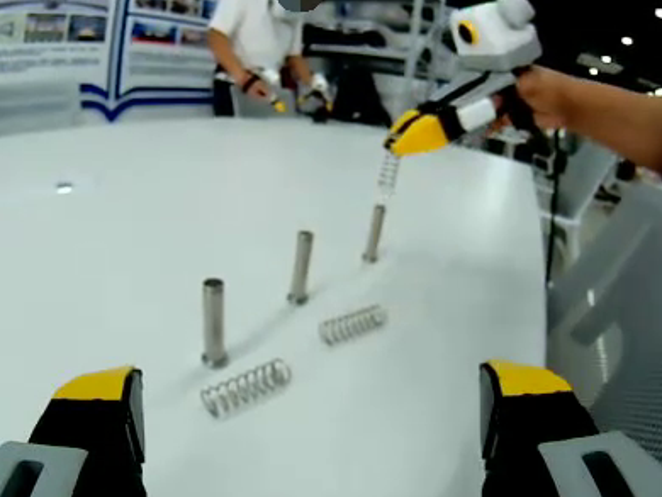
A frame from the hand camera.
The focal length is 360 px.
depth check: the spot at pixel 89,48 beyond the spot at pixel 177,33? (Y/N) N
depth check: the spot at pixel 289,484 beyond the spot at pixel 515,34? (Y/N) N
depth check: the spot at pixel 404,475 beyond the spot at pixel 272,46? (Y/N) N
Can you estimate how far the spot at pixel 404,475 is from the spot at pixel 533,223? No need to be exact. 58 cm
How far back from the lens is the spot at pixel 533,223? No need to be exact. 60 cm
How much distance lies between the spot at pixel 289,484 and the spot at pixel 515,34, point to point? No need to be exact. 36 cm
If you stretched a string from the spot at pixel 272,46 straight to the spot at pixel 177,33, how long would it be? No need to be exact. 119 cm
